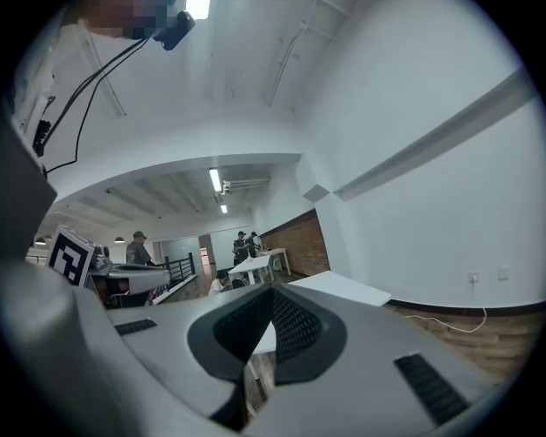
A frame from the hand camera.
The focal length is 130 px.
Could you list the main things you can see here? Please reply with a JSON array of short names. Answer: ["gripper jaws", "black-and-white marker", "people", "tables", "ceiling lights", "wall outlets", "white cord", "black cables", "railing"]
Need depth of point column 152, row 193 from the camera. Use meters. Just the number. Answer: 3.25
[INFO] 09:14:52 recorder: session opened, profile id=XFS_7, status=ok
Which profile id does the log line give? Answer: The log line gives the profile id XFS_7.
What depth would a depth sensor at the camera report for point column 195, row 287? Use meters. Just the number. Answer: 3.53
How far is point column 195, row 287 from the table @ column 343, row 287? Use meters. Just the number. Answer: 4.45
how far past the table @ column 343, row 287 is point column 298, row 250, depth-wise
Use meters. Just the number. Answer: 2.26
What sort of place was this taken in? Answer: It was taken indoors, in a large room with white walls, tables and a few people in the background.
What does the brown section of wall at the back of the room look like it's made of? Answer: It looks like it is made of brick.
